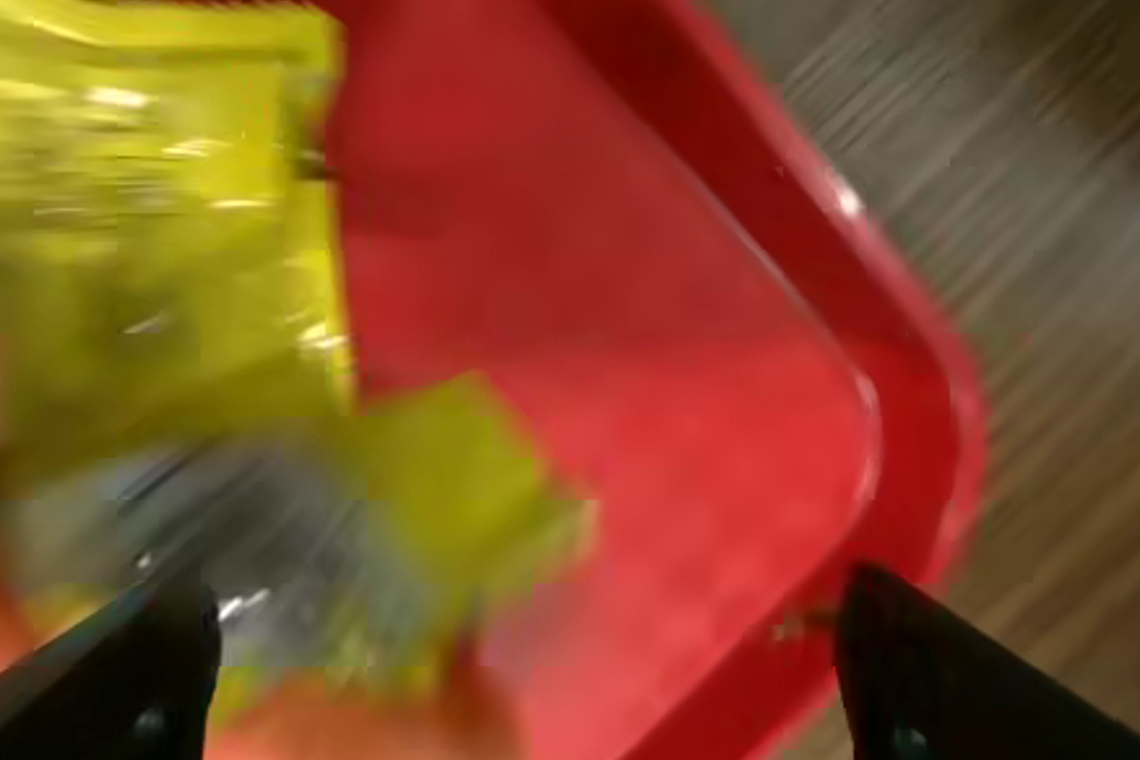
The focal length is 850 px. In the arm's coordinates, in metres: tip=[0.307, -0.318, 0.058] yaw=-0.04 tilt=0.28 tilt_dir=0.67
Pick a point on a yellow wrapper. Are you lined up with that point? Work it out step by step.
Yellow wrapper: at (167, 225)
Going straight down, the gripper lands at: (459, 410)
Error right in the image ≈ -0.042 m
Error up in the image ≈ 0.037 m
Image right, in the arm's axes = (cos(yaw), sin(yaw)) = (cos(-0.04), sin(-0.04)) = (0.999, -0.040)
Image up, in the arm's axes = (-sin(yaw), cos(yaw)) = (0.040, 0.999)
Move = error right × image right + error up × image up = -0.042 × (0.999, -0.040) + 0.037 × (0.040, 0.999) = (-0.040, 0.039) m
Goal = tip + move = (0.307, -0.318) + (-0.040, 0.039) = (0.267, -0.279) m
Length of the move = √((-0.040)² + 0.039²) = 0.056 m
Lined up (within 0.02 m)? 0.056 ≥ 0.02, so no
